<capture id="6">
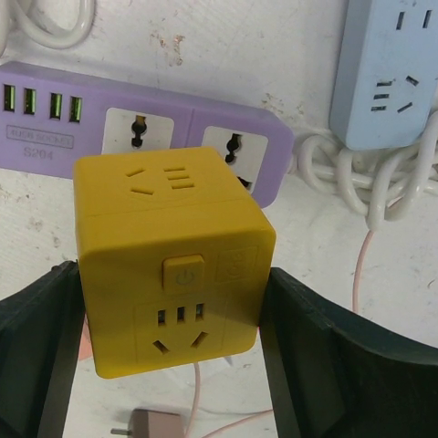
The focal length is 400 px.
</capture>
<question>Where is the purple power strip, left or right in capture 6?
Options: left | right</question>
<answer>left</answer>
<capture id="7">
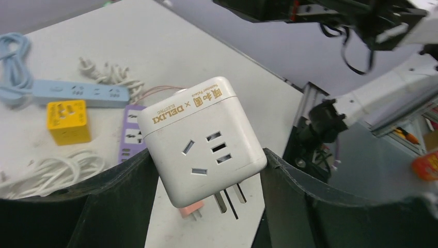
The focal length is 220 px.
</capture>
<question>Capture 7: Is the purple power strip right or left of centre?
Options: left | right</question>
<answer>left</answer>
